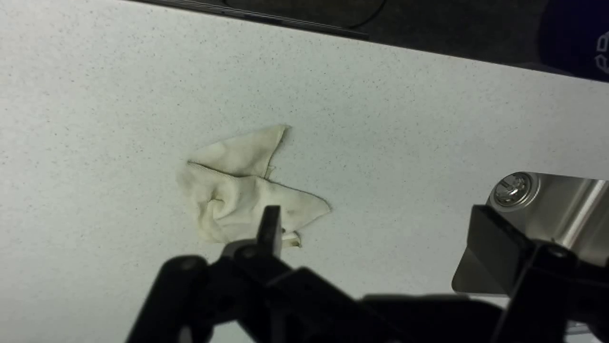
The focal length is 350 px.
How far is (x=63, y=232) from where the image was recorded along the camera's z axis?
0.510 m

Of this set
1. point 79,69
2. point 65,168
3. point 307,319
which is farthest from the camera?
point 65,168

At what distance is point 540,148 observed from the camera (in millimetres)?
540

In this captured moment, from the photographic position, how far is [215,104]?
1.481 ft

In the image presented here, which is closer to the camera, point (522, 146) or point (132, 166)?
point (132, 166)

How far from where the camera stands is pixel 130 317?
0.597 m

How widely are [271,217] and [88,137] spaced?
0.412 meters

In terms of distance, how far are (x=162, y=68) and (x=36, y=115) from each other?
16.8cm

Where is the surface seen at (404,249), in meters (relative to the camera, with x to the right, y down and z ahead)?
(0.170, 0.133, 0.603)

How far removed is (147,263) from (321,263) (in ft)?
0.924

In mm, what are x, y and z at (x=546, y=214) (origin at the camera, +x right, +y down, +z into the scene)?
(419, 73, 608)

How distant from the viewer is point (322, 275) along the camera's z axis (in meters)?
0.609

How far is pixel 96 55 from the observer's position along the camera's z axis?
40.8 cm

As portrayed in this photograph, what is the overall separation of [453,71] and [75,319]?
70.7cm

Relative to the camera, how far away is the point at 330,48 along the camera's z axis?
1.431 ft

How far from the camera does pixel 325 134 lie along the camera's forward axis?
0.488 m

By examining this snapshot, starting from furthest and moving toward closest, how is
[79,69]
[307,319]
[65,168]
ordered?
[65,168], [79,69], [307,319]

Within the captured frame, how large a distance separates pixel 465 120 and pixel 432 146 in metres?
0.056

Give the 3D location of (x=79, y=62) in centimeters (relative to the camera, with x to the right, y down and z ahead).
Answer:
(-26.5, -12.8, 41.0)

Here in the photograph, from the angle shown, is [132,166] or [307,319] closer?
[307,319]

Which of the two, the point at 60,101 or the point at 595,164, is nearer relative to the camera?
the point at 60,101

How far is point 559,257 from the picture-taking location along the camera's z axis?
0.112 meters

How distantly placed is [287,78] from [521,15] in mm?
1289
